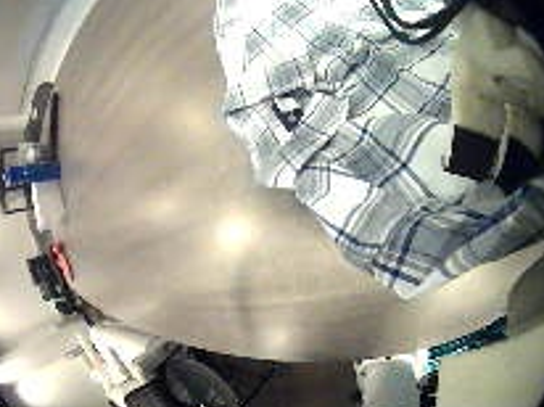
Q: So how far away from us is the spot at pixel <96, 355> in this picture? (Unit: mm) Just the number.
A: 1548
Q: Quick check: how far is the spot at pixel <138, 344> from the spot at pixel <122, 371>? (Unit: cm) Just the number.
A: 76.1
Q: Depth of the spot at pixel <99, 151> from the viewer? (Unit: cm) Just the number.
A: 34.8
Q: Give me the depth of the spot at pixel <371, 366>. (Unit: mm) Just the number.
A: 259
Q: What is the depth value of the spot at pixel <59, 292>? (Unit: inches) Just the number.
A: 82.1
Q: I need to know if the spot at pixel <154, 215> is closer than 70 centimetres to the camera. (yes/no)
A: Yes
